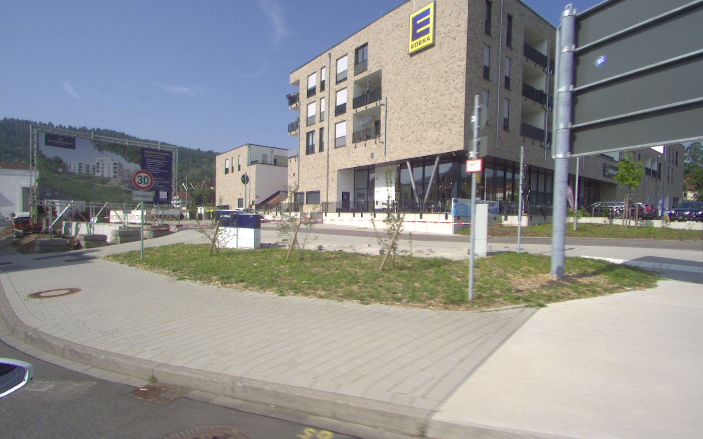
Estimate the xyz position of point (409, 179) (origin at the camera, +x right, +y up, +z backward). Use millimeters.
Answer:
(5239, 4071, -32804)

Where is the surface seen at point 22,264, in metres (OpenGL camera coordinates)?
(-10.65, -1.19, -11.62)

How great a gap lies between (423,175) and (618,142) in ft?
75.8

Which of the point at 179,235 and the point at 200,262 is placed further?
the point at 179,235

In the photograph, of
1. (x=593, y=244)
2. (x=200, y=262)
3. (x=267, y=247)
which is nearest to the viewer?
(x=200, y=262)

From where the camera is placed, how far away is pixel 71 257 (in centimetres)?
1293

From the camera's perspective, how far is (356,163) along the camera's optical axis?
33867 millimetres

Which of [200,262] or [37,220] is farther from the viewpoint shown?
[37,220]

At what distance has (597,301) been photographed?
6382mm

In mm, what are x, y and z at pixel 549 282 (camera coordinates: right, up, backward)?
(4171, -1140, -7585)

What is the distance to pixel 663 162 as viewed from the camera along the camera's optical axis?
184ft

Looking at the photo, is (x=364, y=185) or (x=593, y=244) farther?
(x=364, y=185)

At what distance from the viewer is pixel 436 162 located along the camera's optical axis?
1046 inches

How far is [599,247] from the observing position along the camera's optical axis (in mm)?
14782

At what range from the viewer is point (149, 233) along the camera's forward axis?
20602 millimetres

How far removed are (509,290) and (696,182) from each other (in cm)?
10442

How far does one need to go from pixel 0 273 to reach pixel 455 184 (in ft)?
83.0

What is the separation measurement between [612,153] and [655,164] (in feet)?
208

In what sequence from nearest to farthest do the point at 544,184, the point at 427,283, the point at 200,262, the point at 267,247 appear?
the point at 427,283 < the point at 200,262 < the point at 267,247 < the point at 544,184

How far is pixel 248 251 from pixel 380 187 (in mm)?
23627

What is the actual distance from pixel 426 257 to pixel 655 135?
5.57 metres

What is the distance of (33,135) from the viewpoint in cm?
1667

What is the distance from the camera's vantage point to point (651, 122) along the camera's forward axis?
6.54m
